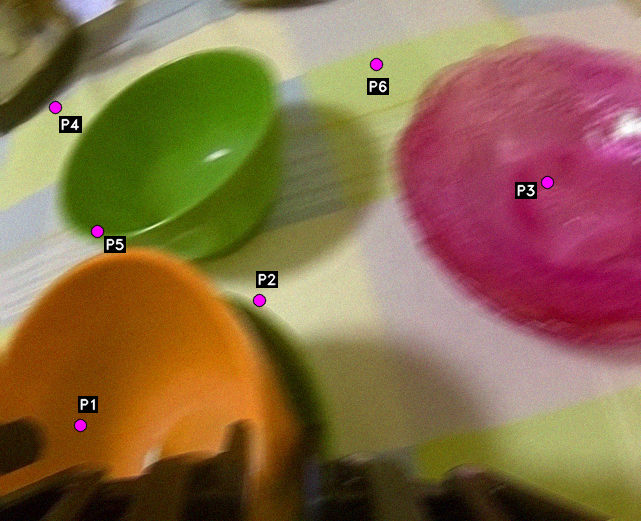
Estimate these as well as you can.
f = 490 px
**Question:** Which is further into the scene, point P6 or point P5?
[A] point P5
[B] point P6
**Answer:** B

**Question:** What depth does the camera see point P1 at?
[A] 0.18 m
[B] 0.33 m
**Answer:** A

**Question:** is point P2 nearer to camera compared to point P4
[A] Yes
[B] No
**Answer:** A

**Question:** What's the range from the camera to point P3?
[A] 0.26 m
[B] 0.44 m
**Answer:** A

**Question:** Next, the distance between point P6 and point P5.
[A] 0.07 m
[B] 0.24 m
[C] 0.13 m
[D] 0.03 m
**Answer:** B

